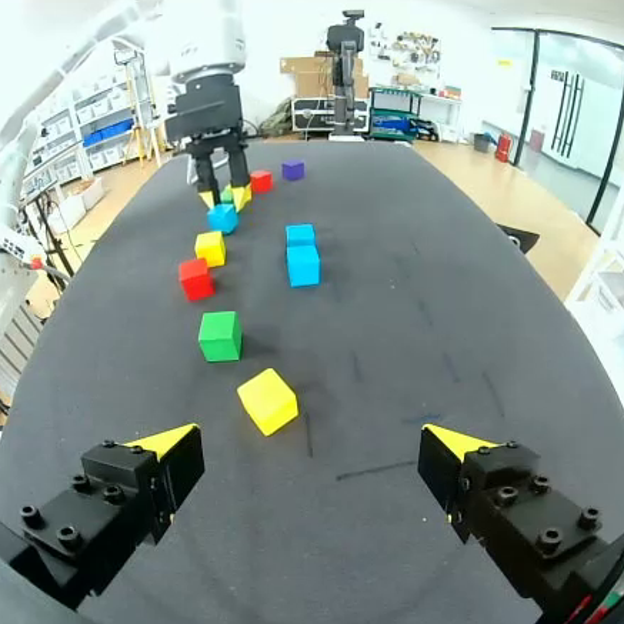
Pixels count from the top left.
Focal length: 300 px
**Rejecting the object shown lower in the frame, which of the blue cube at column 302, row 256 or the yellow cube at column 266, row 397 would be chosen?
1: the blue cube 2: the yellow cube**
1: the blue cube

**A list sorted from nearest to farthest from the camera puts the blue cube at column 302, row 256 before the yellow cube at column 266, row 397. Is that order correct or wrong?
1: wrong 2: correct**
1: wrong

